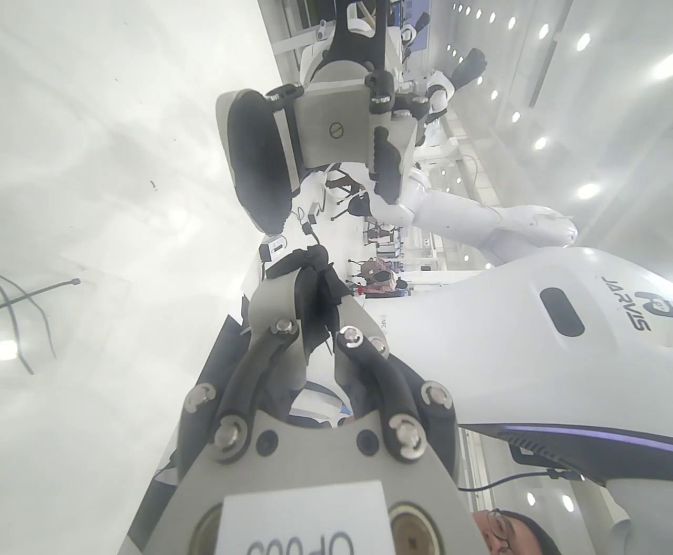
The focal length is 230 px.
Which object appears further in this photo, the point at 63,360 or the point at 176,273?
the point at 176,273

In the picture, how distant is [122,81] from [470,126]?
7038mm

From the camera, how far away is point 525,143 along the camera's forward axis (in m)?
4.510

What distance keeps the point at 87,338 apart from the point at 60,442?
0.087 meters

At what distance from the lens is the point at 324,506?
0.048 meters

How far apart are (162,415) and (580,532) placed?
572.9cm

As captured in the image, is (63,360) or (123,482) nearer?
(63,360)

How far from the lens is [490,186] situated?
4.947 meters

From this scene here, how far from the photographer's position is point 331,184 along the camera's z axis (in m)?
2.862

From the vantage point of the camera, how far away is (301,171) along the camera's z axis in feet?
0.515

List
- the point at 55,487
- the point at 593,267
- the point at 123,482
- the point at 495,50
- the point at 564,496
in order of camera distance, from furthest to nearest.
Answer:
the point at 495,50 > the point at 564,496 > the point at 593,267 > the point at 123,482 > the point at 55,487

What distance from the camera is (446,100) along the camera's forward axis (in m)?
1.837

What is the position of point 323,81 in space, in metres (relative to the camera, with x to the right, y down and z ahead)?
(0.000, -0.128, 0.155)

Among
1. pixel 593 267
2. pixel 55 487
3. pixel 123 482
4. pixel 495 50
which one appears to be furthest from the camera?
pixel 495 50

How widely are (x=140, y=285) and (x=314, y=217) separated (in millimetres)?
2299

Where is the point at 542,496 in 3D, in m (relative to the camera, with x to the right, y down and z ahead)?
(3.158, 3.191, 3.376)

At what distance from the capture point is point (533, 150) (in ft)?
14.373

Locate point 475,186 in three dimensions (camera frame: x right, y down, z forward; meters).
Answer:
(3.224, -1.885, 4.981)

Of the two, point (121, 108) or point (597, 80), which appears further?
point (597, 80)

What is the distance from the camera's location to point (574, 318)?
278 mm

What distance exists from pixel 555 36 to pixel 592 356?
624.2 centimetres

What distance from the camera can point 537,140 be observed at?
431.0cm

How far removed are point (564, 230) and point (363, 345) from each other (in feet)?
1.816
